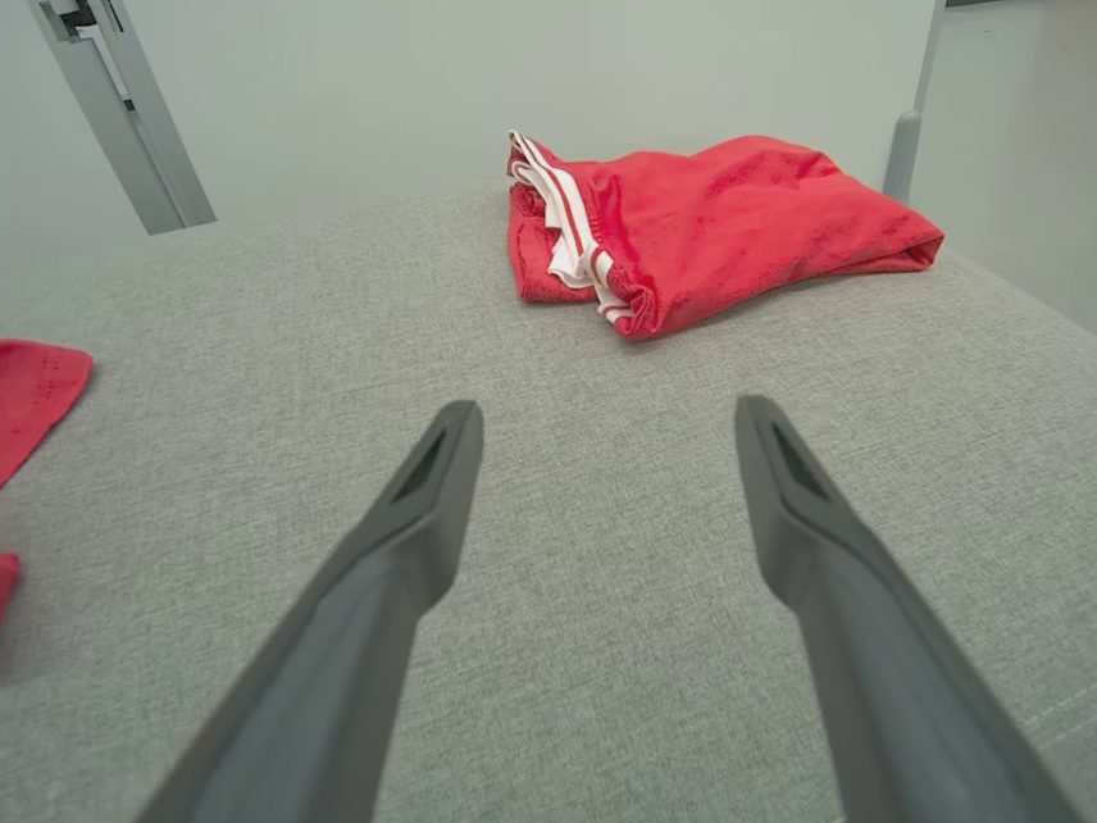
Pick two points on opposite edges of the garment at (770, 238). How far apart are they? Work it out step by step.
Physical span ~ 23.4 cm
Edges: (508, 234), (941, 241)
Span in pixels = sqrt((941 - 508)**2 + (241 - 234)**2) = 433 px
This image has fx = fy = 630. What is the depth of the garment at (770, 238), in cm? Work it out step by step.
Distance = focal length * physical span / span in pixels = 630 * 23.4 / 433 = 34.0 cm
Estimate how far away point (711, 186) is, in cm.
34.3
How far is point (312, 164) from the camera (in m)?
0.728
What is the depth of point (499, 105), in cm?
75.4
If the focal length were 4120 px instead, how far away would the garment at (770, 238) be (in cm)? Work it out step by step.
Distance = focal length * physical span / span in pixels = 4120 * 23.4 / 433 = 222.7 cm
